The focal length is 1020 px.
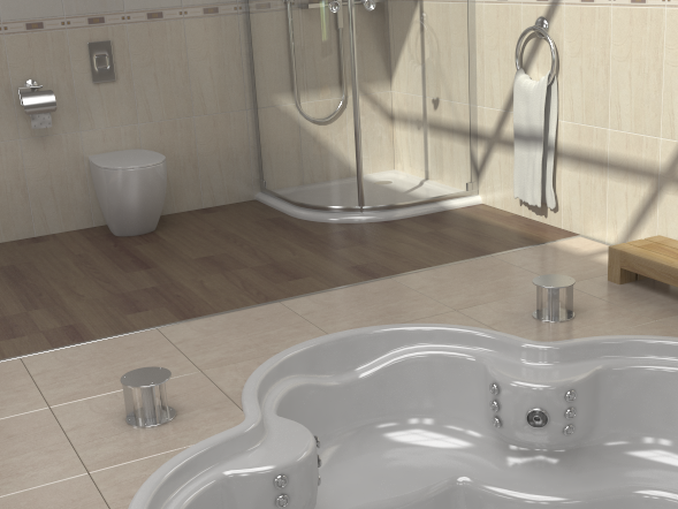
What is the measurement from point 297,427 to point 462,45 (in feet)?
8.81

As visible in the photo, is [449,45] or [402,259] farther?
[449,45]

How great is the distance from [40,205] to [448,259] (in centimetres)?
215

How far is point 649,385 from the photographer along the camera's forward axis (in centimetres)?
333

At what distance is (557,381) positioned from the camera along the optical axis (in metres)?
3.23

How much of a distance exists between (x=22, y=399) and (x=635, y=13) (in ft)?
9.03

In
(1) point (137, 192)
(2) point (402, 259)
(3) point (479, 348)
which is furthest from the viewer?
(1) point (137, 192)

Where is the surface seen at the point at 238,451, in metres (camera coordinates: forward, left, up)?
(2.87, 0.28, -0.56)

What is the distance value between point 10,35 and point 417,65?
197 cm

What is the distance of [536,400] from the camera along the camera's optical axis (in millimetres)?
3233

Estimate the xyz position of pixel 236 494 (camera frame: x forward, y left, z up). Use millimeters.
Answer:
(2798, 283, -663)

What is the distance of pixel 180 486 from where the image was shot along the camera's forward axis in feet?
8.85

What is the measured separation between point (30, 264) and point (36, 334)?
101 centimetres

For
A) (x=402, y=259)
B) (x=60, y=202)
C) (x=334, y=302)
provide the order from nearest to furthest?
(x=334, y=302)
(x=402, y=259)
(x=60, y=202)

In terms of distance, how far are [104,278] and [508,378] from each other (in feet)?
6.48

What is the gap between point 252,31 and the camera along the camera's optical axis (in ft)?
17.8

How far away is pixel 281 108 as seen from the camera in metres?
5.26

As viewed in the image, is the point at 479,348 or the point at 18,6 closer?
the point at 479,348

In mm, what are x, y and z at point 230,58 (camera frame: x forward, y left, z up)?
(5473, 577, 1044)

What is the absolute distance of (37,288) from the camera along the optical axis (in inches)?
171

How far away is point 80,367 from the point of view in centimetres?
345

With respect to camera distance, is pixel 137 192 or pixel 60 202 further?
pixel 60 202

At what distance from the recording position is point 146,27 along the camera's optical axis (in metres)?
5.23
